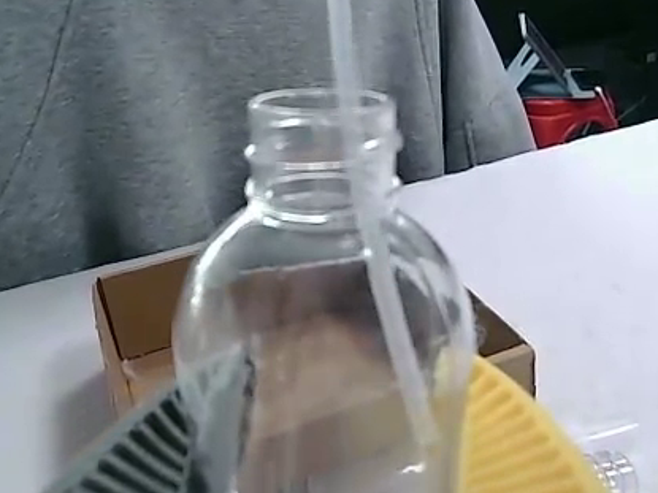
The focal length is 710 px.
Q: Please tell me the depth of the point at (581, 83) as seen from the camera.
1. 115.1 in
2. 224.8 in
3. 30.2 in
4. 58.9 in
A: 4
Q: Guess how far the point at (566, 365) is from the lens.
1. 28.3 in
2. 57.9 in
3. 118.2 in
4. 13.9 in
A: 4
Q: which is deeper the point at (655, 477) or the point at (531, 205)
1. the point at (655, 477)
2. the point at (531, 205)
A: 2
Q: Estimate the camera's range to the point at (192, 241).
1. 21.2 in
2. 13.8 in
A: 1
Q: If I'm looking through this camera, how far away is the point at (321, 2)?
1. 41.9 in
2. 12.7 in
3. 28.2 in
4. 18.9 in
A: 4
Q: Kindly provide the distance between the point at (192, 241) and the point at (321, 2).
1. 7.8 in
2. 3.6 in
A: 1
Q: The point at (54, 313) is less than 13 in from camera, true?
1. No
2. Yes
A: 1
